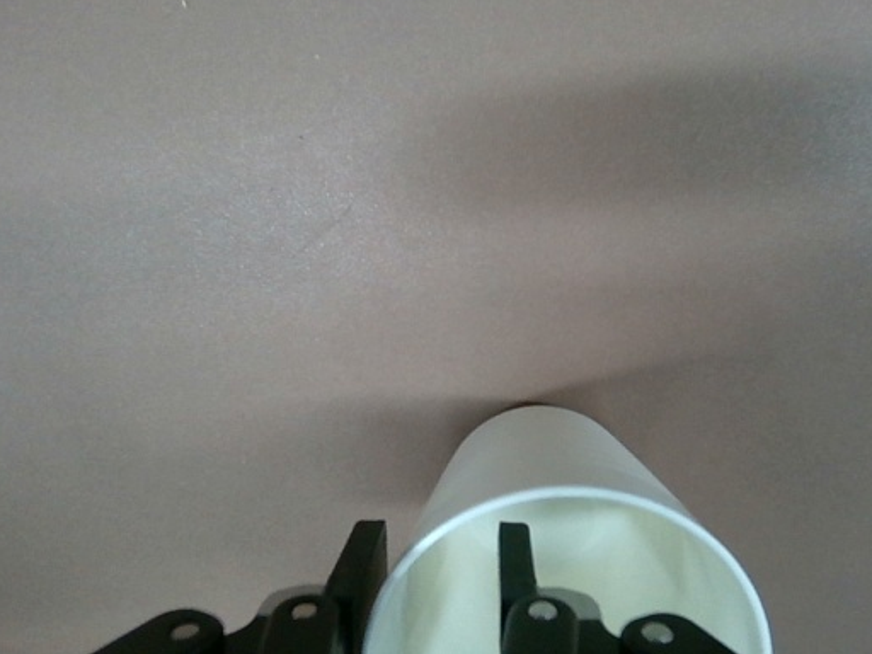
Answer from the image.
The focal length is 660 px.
From the hand's current position, the cup located at 613,535 is to the right.
The approach depth from the fingertips to the cup located at 613,535 is about 3 cm.
